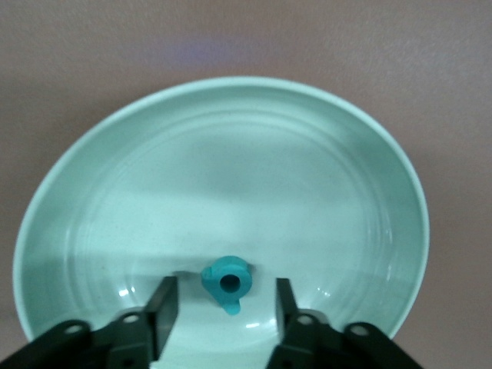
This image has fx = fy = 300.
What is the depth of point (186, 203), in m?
0.148
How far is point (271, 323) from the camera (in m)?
0.183
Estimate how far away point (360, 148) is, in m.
0.142
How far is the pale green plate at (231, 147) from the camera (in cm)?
13.4
